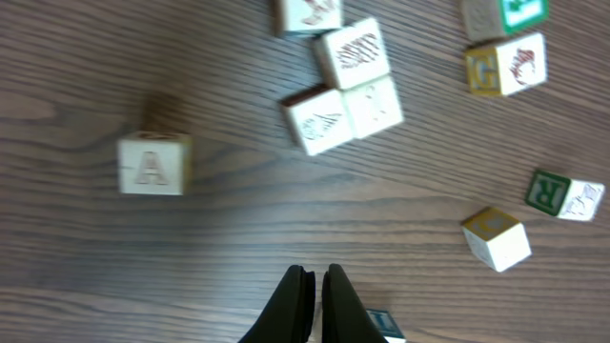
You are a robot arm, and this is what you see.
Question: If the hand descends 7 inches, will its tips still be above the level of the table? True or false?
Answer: False.

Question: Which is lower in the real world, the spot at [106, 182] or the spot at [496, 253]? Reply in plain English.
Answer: It's the spot at [106, 182].

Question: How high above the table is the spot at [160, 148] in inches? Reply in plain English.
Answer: Its height is 1.2 inches.

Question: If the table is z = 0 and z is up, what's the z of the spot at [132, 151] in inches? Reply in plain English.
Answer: It's 1.2 inches up.

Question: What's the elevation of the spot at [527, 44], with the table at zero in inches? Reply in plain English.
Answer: Its height is 1.2 inches.

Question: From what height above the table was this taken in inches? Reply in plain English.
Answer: It's 7.9 inches up.

